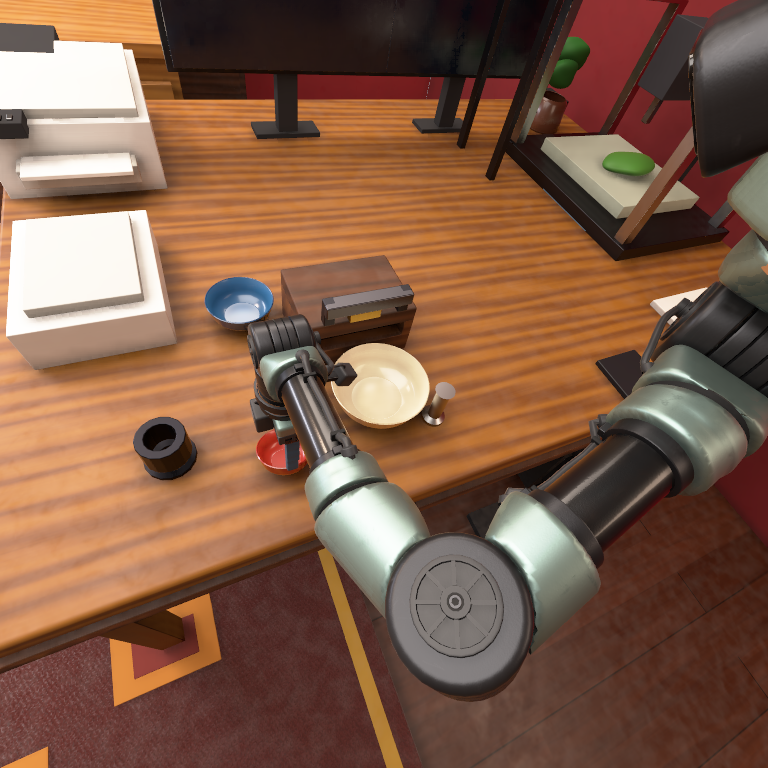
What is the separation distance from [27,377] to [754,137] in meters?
0.94

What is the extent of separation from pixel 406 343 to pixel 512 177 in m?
0.87

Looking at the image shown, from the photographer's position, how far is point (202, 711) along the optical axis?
1.09m

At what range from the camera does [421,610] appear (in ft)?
0.74

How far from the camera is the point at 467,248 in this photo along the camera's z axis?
1136 millimetres

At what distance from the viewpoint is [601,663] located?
1326 mm

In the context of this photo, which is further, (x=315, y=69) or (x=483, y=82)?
(x=483, y=82)

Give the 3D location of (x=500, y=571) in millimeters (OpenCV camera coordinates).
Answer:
(64, 103, 232)

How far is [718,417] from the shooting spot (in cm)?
26.4

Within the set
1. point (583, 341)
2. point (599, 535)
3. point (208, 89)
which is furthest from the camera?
point (208, 89)

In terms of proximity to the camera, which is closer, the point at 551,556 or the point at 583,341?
the point at 551,556

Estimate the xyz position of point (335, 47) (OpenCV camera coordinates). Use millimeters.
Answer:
(-134, -928, 1161)

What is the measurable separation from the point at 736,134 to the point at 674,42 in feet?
4.57

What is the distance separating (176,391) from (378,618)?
3.161 ft

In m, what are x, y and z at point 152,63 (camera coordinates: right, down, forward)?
(-0.754, -1.044, 1.371)

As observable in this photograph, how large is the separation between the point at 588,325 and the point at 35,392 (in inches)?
45.11

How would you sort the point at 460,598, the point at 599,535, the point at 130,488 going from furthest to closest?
1. the point at 130,488
2. the point at 599,535
3. the point at 460,598

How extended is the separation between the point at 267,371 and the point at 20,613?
0.49 m

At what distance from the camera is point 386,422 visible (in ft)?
2.52

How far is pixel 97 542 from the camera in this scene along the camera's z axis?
1.949 ft

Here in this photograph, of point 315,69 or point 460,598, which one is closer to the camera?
point 460,598

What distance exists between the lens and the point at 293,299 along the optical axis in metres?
0.76

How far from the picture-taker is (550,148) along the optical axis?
55.45 inches
